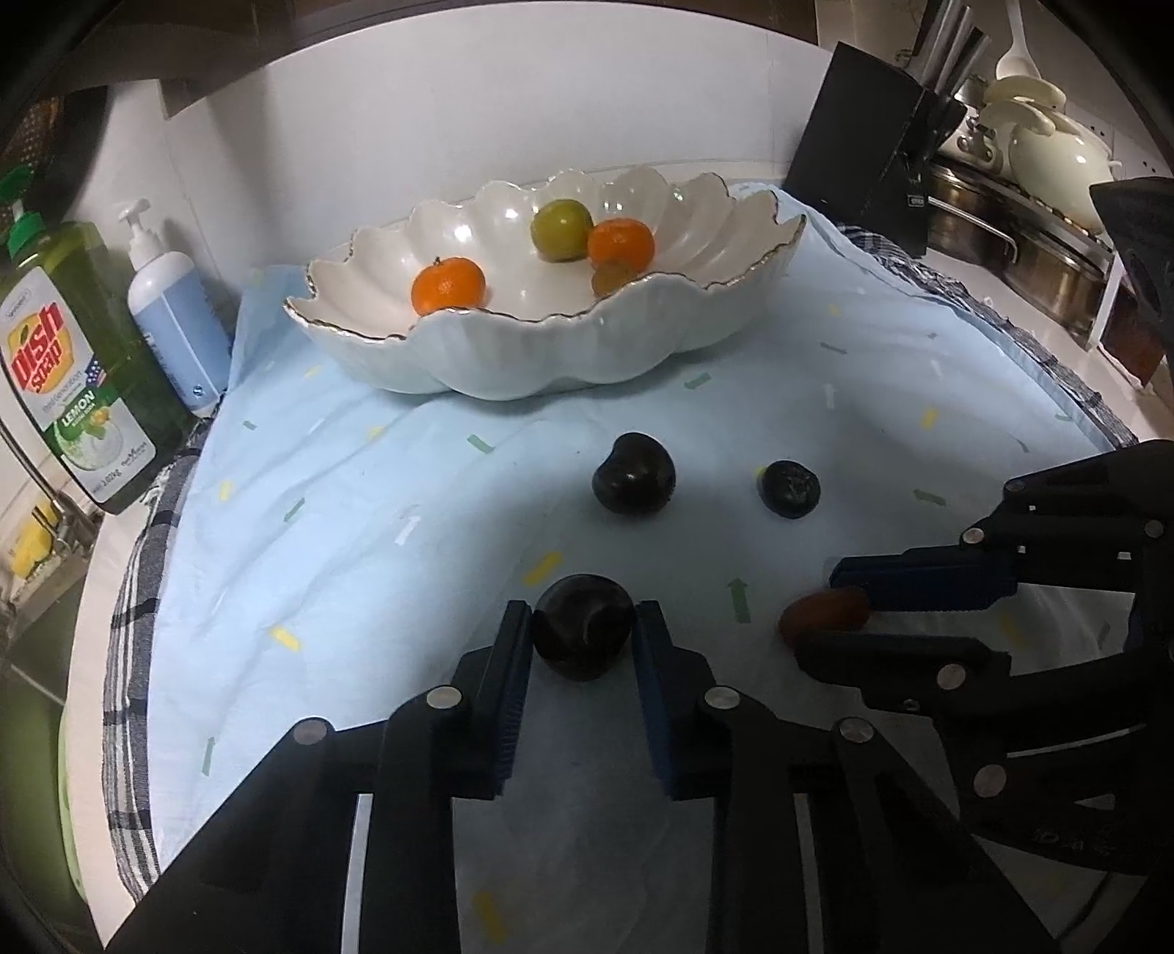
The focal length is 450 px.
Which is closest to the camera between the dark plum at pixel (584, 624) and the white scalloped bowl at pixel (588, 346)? dark plum
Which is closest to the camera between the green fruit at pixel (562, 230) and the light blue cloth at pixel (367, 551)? light blue cloth
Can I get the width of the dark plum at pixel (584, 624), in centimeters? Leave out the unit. 2.7
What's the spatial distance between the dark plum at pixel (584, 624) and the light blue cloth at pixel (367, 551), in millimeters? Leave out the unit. 94
